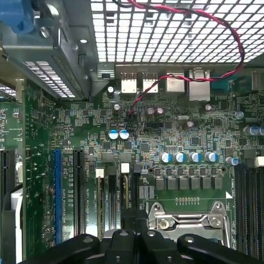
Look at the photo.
Distance of the spot at pixel (20,27) from the lens?
around 7.7 centimetres
distance camera the spot at pixel (11,93)
around 16.2 centimetres
From this vantage point, how far off is the spot at pixel (138,47)?
around 13.4 centimetres
Now determine: the spot at pixel (167,45) or the spot at pixel (247,226), which is farther from the camera?
the spot at pixel (247,226)
